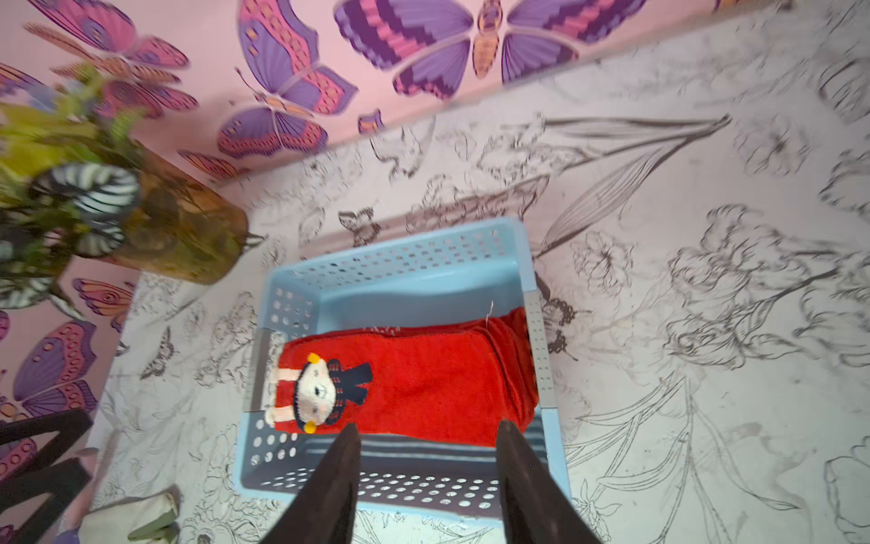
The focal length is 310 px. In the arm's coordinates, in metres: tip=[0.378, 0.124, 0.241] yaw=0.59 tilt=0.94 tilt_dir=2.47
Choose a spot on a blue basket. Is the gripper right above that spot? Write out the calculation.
Blue basket: at (433, 278)
Spot straight below the gripper: (521, 421)
Gap right in the picture ≈ -0.083 m
Gap up in the picture ≈ 0.141 m
Picture right, in the arm's axes = (cos(yaw), sin(yaw)) = (cos(0.59), sin(0.59)) = (0.831, 0.556)
Picture up, in the arm's axes = (-sin(yaw), cos(yaw)) = (-0.556, 0.831)
Move = gap right * picture right + gap up * picture up = -0.083 * (0.831, 0.556) + 0.141 * (-0.556, 0.831) = (-0.147, 0.071) m
Target = tip + move = (0.378, 0.124) + (-0.147, 0.071) = (0.231, 0.195) m
Length of the move = sqrt((-0.147)^2 + 0.071^2) = 0.163 m
Lined up (within 0.02 m)? 0.163 >= 0.02, so no
